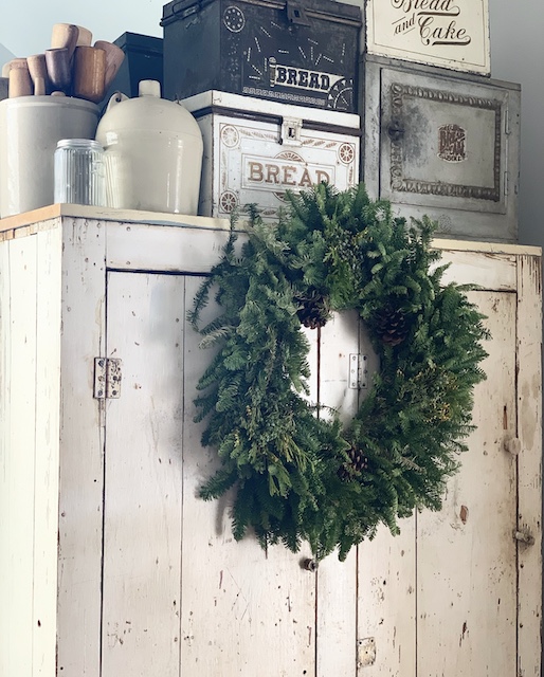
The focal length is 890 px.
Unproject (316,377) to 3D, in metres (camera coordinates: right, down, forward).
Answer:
(0.08, 0.07, 1.65)

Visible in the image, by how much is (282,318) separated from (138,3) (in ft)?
4.85

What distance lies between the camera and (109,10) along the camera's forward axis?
99.0 inches

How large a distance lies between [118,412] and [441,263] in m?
0.75

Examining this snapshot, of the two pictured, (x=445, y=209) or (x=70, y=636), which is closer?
(x=70, y=636)

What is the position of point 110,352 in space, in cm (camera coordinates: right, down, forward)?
(-26, 2, 146)

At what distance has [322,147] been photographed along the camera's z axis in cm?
177

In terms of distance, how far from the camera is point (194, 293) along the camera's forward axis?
1536mm

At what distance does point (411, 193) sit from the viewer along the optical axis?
6.27 feet

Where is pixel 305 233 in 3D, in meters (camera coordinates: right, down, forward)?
(0.06, -0.18, 1.54)

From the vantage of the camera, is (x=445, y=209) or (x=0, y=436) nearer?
(x=0, y=436)

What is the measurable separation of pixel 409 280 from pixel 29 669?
0.93 metres

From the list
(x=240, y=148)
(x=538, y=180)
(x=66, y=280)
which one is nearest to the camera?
(x=66, y=280)

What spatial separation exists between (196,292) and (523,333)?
2.58ft

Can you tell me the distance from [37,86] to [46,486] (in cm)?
76

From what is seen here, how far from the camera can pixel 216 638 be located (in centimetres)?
157

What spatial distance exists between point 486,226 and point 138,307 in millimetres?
909

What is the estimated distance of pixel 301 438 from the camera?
4.99 ft

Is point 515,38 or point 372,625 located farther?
point 515,38

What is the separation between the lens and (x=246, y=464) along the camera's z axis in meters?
1.52

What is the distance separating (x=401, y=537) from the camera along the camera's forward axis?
177 centimetres

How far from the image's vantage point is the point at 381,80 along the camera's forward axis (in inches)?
73.5

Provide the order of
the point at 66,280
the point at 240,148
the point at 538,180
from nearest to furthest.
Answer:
the point at 66,280 < the point at 240,148 < the point at 538,180
